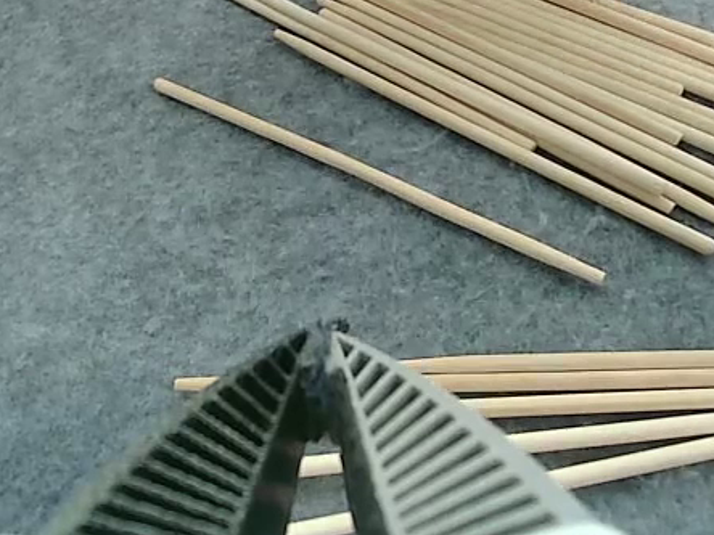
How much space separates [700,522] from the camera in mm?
195

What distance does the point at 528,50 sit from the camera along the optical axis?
0.942 ft

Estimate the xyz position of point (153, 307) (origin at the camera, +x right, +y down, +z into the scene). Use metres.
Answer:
(-0.069, 0.014, 0.248)

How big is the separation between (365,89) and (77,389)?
156 millimetres

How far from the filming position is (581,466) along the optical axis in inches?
7.97

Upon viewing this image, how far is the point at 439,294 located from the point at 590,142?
0.080m

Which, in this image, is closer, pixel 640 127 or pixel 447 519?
pixel 447 519

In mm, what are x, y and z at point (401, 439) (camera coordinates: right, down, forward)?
(6, 24, 101)

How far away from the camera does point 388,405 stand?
0.109 metres

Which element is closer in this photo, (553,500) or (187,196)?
(553,500)

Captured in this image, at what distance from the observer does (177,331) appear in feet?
0.796

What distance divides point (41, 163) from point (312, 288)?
0.426 feet

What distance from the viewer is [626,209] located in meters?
0.244

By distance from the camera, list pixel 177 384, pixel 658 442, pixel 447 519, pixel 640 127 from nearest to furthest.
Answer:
pixel 447 519
pixel 658 442
pixel 177 384
pixel 640 127

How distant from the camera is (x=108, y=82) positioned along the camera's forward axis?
0.311 metres

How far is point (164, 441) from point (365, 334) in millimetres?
137

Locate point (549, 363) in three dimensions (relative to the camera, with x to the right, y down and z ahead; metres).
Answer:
(0.057, 0.029, 0.218)

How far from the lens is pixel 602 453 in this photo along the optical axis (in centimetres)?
20.7

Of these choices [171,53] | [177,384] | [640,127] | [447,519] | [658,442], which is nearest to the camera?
[447,519]

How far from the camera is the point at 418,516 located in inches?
3.44

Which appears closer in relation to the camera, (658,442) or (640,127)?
(658,442)

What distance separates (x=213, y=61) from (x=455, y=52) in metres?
0.105
